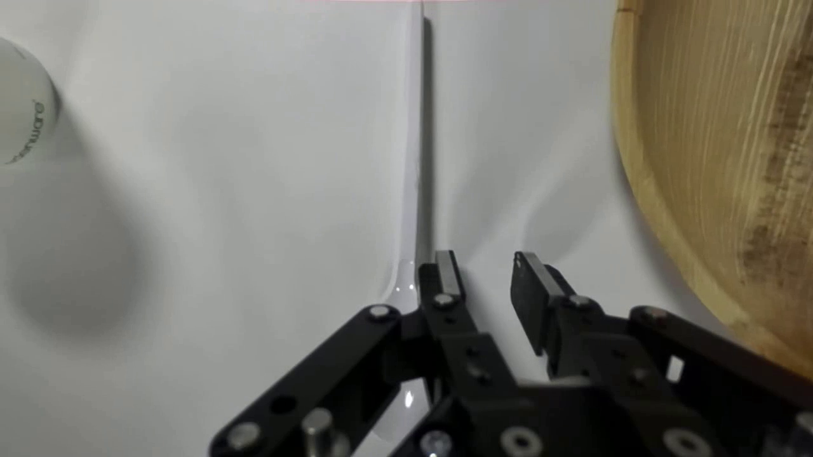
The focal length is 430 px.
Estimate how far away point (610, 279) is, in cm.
16.9
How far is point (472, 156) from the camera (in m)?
0.168
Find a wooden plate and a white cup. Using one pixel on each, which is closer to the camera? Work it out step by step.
Wooden plate: pixel (712, 58), depth: about 15.0 cm
White cup: pixel (29, 108), depth: about 17.4 cm
Depths: 15.0 < 17.4
Closer to the camera: wooden plate
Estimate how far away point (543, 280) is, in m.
0.136
